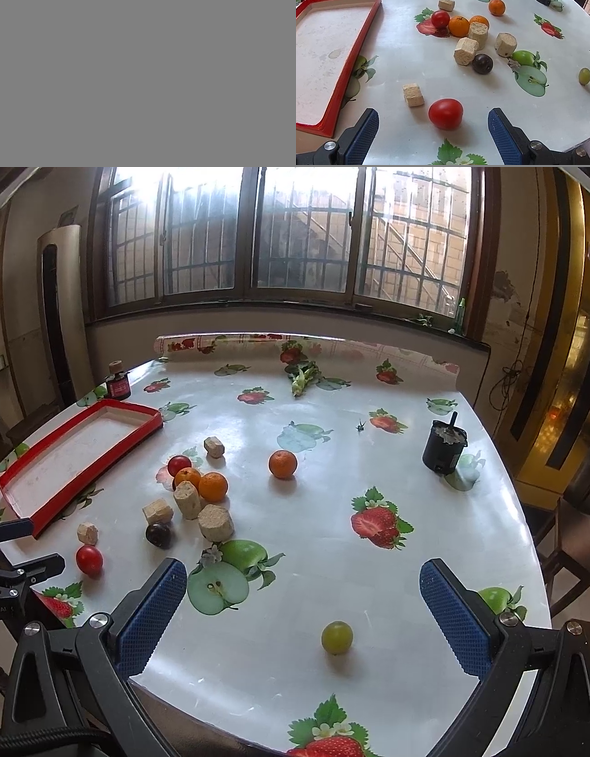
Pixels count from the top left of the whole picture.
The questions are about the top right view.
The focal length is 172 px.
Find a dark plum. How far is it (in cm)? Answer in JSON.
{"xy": [482, 64], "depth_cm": 20.7}
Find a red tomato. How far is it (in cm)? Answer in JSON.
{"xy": [446, 114], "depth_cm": 15.6}
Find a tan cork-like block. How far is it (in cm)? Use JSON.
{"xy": [413, 95], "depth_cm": 17.4}
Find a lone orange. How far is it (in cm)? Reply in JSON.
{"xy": [496, 7], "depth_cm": 31.6}
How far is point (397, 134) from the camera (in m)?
0.163
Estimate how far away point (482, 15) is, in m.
0.327
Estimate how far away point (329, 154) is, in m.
0.062
